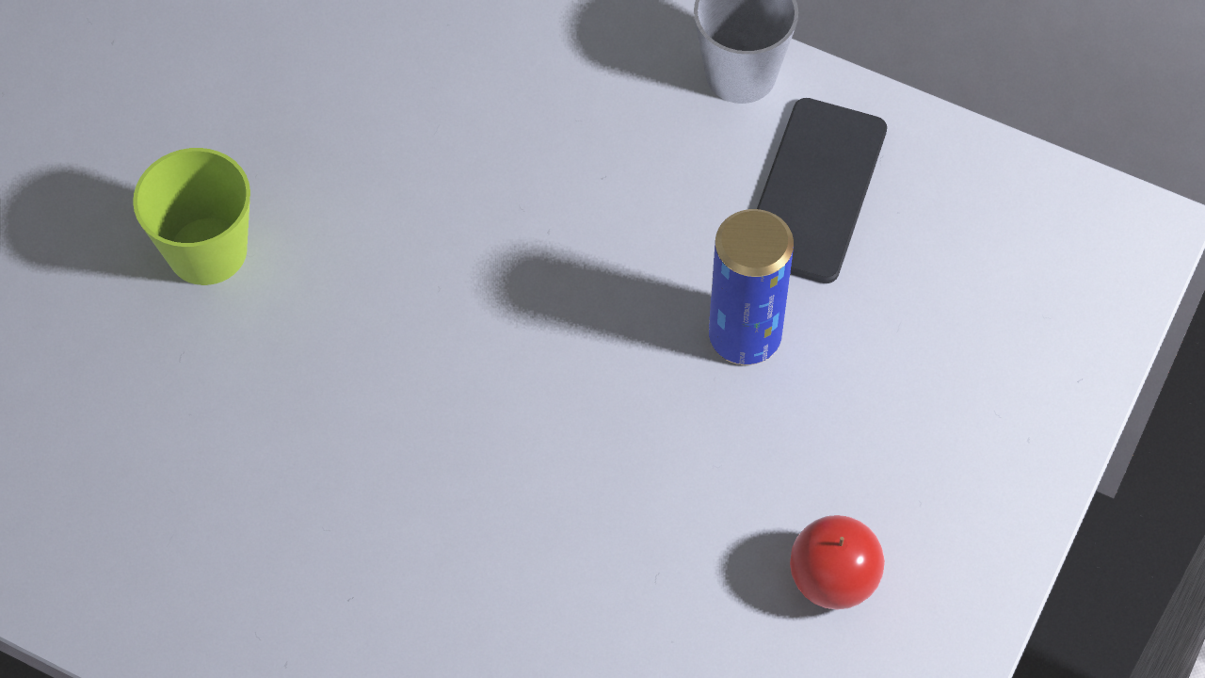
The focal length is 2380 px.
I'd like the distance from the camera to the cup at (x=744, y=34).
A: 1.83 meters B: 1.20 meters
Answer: A: 1.83 meters
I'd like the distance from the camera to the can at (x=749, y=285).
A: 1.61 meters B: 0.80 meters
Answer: A: 1.61 meters
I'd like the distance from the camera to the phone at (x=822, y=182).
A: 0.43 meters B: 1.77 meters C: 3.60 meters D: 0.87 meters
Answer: B: 1.77 meters
